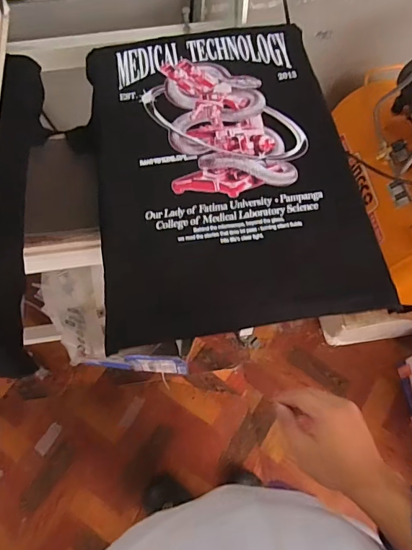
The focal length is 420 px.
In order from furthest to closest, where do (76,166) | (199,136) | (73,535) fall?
1. (73,535)
2. (76,166)
3. (199,136)

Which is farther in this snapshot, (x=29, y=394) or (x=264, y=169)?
(x=29, y=394)

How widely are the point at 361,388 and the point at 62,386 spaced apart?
97.9cm

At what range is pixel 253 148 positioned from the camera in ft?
2.252

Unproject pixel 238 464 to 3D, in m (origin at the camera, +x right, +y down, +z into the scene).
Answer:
(0.102, 0.595, 1.335)

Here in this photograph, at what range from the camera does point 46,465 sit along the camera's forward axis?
134.8 centimetres

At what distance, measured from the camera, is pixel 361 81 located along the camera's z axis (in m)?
1.328

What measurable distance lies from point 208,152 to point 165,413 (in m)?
0.992

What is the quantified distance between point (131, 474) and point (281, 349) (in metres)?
0.639

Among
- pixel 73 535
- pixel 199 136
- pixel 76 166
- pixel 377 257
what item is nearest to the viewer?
pixel 377 257

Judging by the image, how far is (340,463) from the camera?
0.438 m

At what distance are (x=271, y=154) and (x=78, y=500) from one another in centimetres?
123.2

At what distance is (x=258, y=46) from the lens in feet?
2.614

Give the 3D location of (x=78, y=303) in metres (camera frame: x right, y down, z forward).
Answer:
(-0.372, 0.082, 1.212)

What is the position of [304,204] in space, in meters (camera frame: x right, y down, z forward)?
(0.149, -0.107, 0.633)

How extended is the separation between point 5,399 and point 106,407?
33.5cm

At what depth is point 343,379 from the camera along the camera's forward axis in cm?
138.2

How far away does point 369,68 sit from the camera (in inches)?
51.53

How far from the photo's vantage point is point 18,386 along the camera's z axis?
1.395 m

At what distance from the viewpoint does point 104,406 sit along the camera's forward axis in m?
1.406

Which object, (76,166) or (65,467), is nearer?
(76,166)

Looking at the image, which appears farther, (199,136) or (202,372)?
(202,372)

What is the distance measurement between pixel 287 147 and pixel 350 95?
81.6cm
